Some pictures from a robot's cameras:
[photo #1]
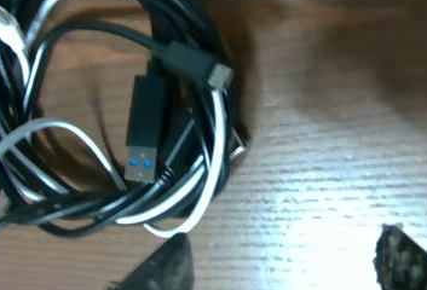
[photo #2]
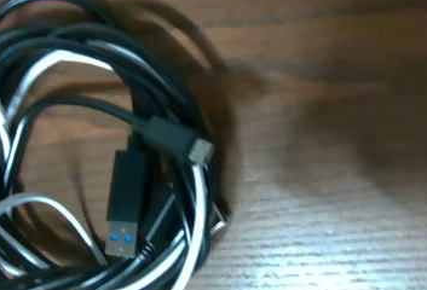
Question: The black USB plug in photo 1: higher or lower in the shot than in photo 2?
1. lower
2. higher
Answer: 2. higher

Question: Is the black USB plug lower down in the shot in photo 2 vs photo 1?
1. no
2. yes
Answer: 2. yes

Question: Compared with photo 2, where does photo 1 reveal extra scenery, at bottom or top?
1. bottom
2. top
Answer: 1. bottom

